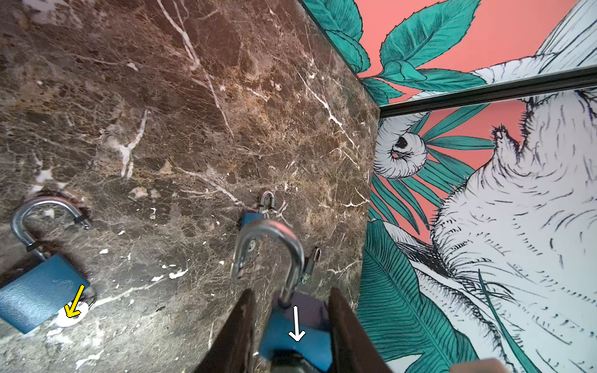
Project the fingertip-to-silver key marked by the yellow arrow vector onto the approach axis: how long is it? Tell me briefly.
The silver key marked by the yellow arrow: 2.3 inches.

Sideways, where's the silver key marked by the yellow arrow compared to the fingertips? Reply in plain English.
Roughly 7.9 inches to the left for the silver key marked by the yellow arrow.

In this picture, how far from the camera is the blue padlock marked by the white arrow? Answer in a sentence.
It's 3.8 inches away.

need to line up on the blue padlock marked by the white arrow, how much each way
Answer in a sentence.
You'd go 0.1 inches to the right and 0.6 inches down.

